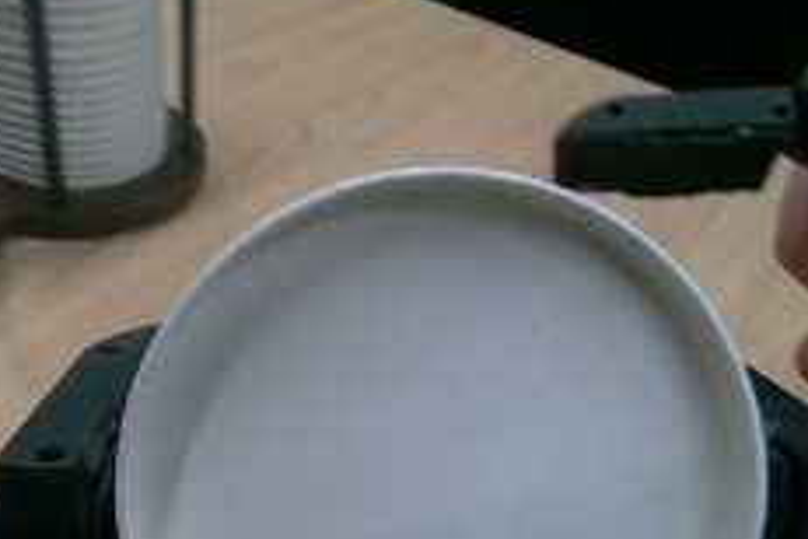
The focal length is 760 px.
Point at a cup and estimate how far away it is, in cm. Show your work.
Pixel: (445, 477)
Edge pixels: (120, 479), (767, 479)
Size in the image = 767 - 120 = 647 px
Real size: about 6.5 cm
Depth = focal length * real size / size in the image = 760 * 6.5 / 647 = 7.6 cm
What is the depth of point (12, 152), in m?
0.284
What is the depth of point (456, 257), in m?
0.083
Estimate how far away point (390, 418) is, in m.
0.082
